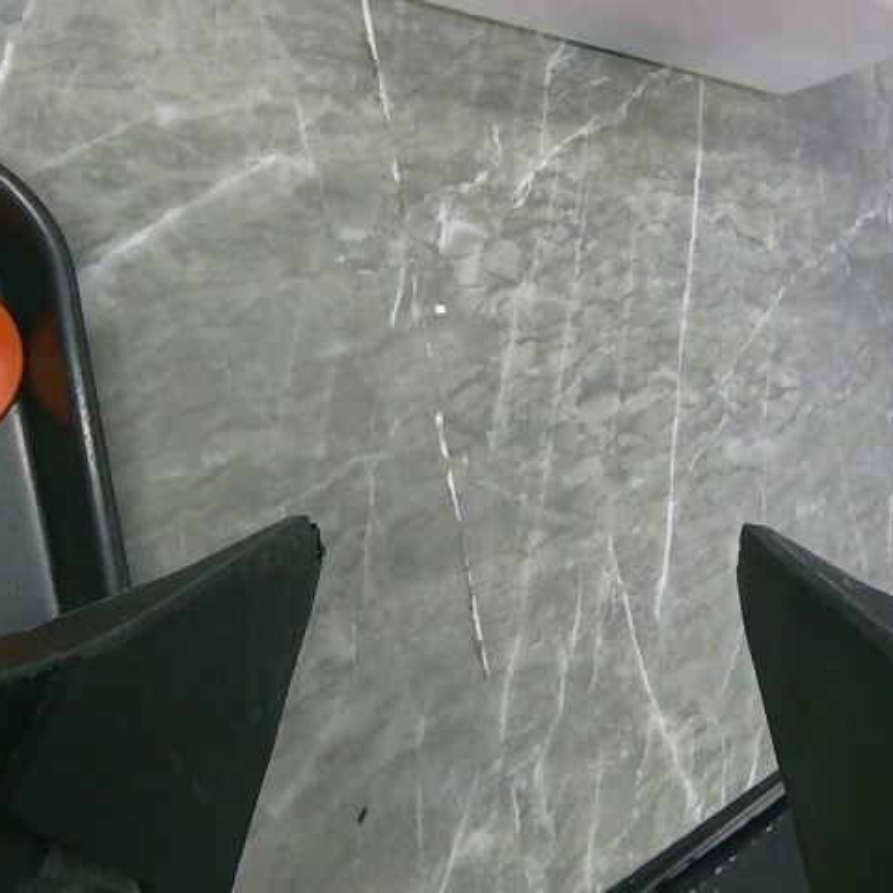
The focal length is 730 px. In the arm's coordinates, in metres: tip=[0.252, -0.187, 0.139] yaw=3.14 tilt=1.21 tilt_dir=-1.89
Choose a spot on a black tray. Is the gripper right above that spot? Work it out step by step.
Black tray: pixel (43, 525)
Going straight down, the gripper lands at: (302, 562)
Error right in the picture ≈ -0.075 m
Error up in the picture ≈ 0.006 m
Picture right, in the arm's axes = (cos(yaw), sin(yaw)) = (cos(3.14), sin(3.14)) = (-1.000, 0.002)
Picture up, in the arm's axes = (-sin(yaw), cos(yaw)) = (-0.002, -1.000)
Move = error right · picture right + error up · picture up = -0.075 · (-1.000, 0.002) + 0.006 · (-0.002, -1.000) = (0.075, -0.006) m
Target = tip + move = (0.252, -0.187) + (0.075, -0.006) = (0.327, -0.193) m
Length of the move = √(0.075² + (-0.006)²) = 0.075 m
Lined up (within 0.02 m)? 0.075 ≥ 0.02, so no
